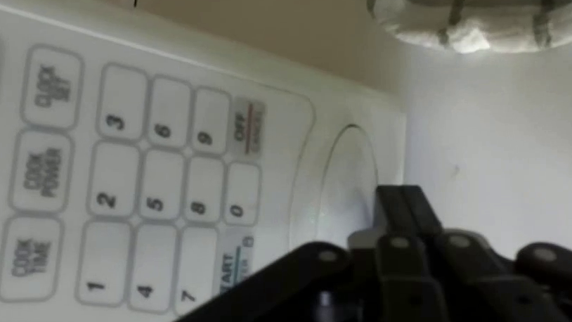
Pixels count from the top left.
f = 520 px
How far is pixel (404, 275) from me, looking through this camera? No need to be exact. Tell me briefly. Maybe 11 centimetres.
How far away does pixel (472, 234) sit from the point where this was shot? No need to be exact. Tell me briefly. Its depth is about 13 centimetres.
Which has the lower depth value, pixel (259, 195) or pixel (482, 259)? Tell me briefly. That would be pixel (482, 259).
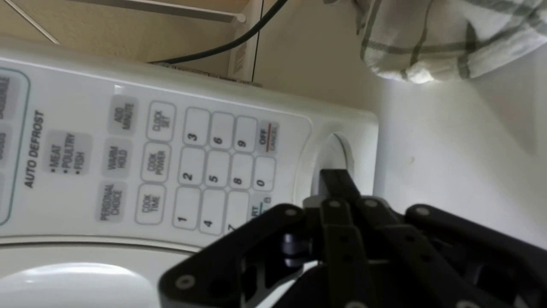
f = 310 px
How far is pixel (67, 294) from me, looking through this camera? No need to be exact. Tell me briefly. Maybe 13 centimetres.
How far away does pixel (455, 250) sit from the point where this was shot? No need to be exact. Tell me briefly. Its depth is about 11 centimetres.
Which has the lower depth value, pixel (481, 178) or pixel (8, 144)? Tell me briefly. That would be pixel (8, 144).
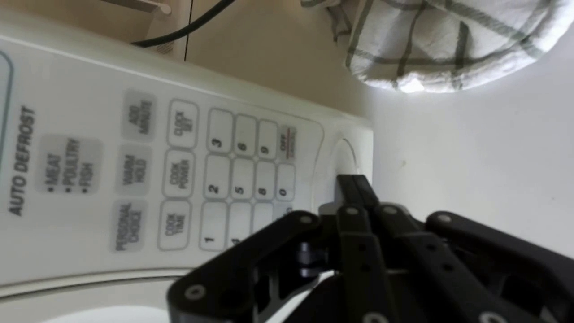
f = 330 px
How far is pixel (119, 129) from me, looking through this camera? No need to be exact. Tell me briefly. Maybe 11 centimetres.
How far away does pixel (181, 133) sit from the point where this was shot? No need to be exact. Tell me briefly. Its depth is about 13 centimetres.
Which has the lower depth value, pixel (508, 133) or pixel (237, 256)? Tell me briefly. That would be pixel (237, 256).
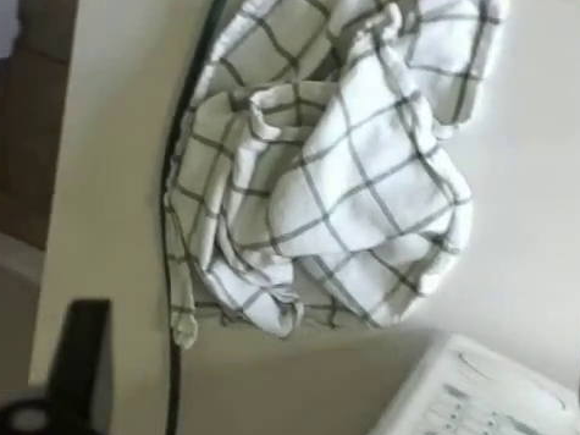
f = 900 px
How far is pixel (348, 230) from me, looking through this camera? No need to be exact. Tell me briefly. Maybe 58 centimetres.
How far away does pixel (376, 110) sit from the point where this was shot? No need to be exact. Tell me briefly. Its depth is about 56 centimetres.
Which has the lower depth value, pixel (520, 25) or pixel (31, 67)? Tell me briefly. That would be pixel (520, 25).
